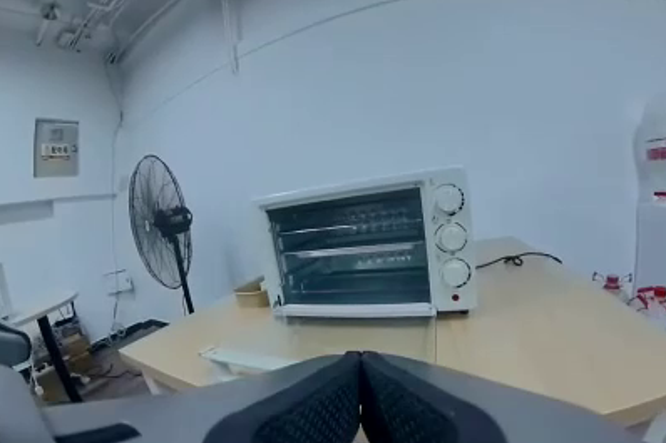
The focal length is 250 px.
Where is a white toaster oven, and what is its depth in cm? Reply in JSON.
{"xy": [367, 243], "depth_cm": 48.7}
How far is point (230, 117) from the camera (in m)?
1.577
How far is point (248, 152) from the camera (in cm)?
155.3
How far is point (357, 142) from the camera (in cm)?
133.1
